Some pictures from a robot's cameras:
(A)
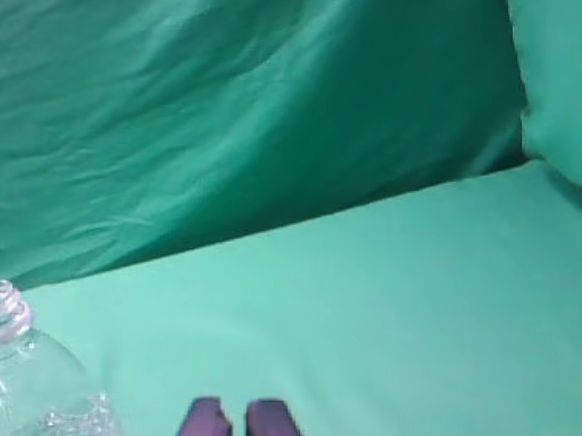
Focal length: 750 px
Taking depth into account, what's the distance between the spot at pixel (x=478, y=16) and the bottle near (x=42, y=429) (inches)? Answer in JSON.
{"estimate_in": 19.6}
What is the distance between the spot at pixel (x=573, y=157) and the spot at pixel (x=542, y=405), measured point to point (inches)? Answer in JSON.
{"estimate_in": 9.0}
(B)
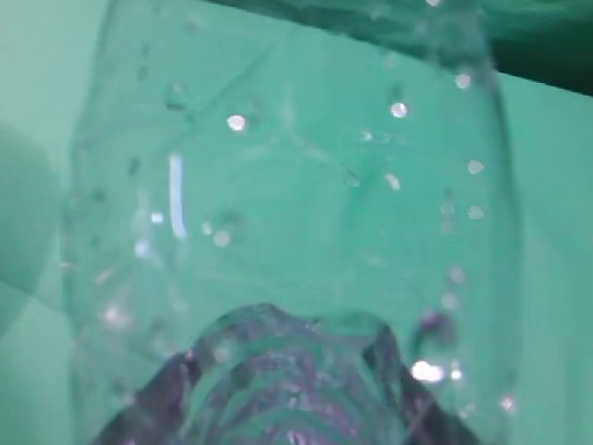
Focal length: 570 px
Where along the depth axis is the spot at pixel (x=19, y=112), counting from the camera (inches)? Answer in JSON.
{"estimate_in": 18.7}
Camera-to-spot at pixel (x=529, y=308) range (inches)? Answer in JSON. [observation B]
{"estimate_in": 13.7}
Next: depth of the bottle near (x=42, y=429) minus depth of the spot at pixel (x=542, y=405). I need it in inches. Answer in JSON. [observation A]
{"estimate_in": -4.1}
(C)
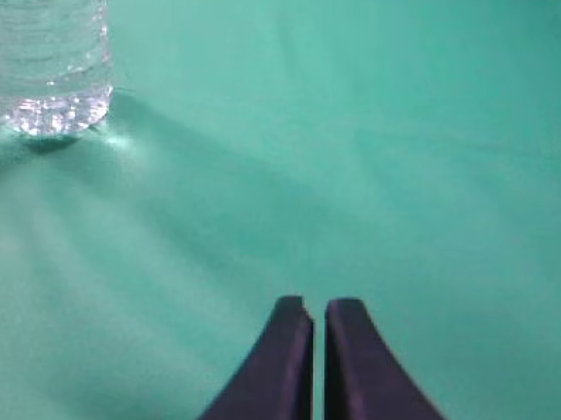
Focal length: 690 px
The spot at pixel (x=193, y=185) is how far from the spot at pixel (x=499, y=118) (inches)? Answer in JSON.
{"estimate_in": 7.3}
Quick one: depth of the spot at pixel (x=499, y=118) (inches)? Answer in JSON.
{"estimate_in": 15.7}
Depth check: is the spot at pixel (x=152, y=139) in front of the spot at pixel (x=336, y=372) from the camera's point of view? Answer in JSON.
{"estimate": false}
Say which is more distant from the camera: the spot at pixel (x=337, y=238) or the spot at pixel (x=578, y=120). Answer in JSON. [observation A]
{"estimate": "spot at pixel (x=337, y=238)"}
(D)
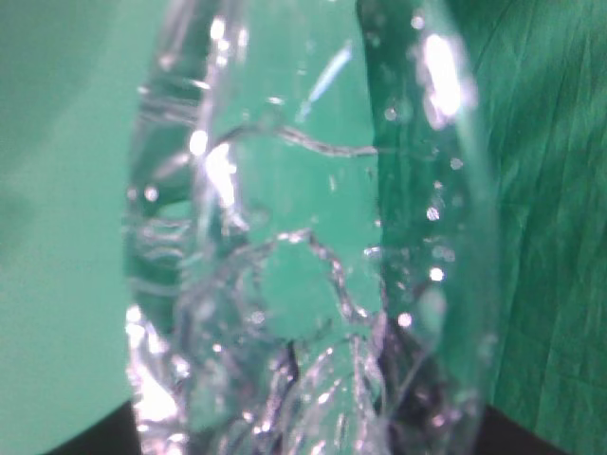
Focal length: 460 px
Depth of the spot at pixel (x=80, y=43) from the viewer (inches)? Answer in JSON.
{"estimate_in": 7.6}
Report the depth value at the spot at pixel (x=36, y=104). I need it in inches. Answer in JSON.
{"estimate_in": 7.1}
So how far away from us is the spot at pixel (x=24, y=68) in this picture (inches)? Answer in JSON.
{"estimate_in": 6.8}
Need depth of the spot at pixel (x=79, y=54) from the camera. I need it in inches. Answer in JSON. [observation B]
{"estimate_in": 21.2}
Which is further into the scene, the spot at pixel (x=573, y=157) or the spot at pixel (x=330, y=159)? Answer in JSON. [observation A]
{"estimate": "spot at pixel (x=330, y=159)"}
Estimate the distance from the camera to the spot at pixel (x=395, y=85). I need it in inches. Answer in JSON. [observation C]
{"estimate_in": 16.4}
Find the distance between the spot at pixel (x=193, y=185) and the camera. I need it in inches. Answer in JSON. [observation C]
{"estimate_in": 13.3}
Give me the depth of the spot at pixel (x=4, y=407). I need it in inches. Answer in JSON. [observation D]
{"estimate_in": 7.2}
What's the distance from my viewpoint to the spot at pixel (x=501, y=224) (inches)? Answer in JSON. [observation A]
{"estimate_in": 23.6}
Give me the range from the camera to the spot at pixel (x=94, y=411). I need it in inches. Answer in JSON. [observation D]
{"estimate_in": 8.8}
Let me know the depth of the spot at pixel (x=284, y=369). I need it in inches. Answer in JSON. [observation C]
{"estimate_in": 3.7}
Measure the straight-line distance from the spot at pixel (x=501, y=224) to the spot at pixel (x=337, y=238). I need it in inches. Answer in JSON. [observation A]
{"estimate_in": 5.3}
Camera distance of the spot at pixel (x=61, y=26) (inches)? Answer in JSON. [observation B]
{"estimate_in": 22.6}
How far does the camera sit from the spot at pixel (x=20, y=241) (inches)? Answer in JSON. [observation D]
{"estimate_in": 7.1}
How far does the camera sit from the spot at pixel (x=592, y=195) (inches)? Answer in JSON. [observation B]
{"estimate_in": 16.4}
